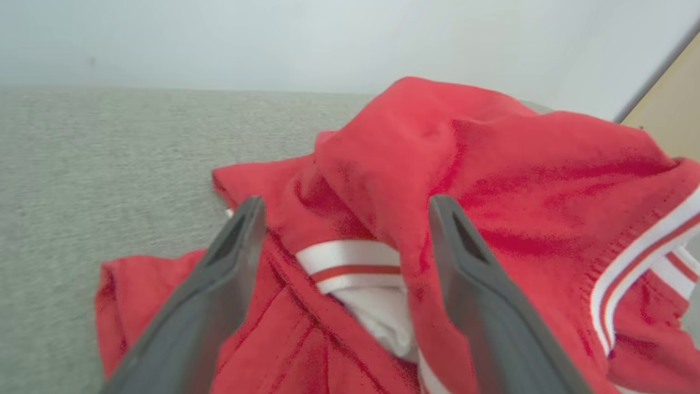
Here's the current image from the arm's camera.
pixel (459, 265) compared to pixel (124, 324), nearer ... Pixel (459, 265).
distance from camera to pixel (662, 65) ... 1.024 m.
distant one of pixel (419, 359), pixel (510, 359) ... Pixel (419, 359).
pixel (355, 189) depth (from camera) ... 0.146 m.
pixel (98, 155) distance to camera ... 0.193 m.
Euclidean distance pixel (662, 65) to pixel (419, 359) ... 1.248 m.
